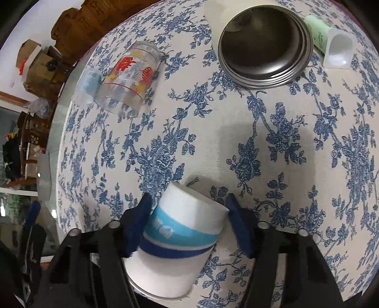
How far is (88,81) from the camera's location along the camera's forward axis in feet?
0.747

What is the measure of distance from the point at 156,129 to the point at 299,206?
0.564 ft

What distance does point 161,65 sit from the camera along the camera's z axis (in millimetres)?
187

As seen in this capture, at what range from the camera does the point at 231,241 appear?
0.381ft

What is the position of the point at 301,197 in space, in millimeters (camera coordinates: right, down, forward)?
(99, 33, 97)

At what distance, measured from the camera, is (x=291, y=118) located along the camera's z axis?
10.8 cm

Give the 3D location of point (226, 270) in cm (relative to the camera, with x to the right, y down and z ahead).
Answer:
(3.8, 11.1, 11.1)

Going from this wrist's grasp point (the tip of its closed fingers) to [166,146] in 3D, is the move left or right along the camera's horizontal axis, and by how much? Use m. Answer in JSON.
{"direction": "left", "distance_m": 0.026}

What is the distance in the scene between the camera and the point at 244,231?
0.244 ft

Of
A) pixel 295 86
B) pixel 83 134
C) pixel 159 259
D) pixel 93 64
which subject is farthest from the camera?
pixel 93 64

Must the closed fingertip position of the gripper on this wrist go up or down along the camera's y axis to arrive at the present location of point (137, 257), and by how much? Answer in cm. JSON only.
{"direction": "down", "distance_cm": 3.8}

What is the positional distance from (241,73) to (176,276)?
0.181 m

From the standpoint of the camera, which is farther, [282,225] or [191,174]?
[191,174]

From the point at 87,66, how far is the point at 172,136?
1.854 ft

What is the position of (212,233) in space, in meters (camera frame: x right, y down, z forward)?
(0.017, 0.051, 0.091)

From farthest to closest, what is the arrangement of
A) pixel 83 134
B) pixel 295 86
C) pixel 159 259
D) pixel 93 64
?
1. pixel 93 64
2. pixel 83 134
3. pixel 295 86
4. pixel 159 259

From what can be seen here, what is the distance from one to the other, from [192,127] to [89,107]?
27.9 centimetres

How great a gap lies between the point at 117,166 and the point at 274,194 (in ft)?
0.637

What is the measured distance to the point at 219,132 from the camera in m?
0.137

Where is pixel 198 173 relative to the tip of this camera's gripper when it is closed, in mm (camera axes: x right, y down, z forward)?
(9, -24, 10)

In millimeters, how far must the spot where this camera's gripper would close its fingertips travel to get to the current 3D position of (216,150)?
53

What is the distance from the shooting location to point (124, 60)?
140 millimetres

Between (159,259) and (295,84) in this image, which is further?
(295,84)

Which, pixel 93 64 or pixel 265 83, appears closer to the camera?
pixel 265 83

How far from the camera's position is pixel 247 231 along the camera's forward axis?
0.071m

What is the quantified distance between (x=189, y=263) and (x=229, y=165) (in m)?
0.089

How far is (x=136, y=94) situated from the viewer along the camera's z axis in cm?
15.3
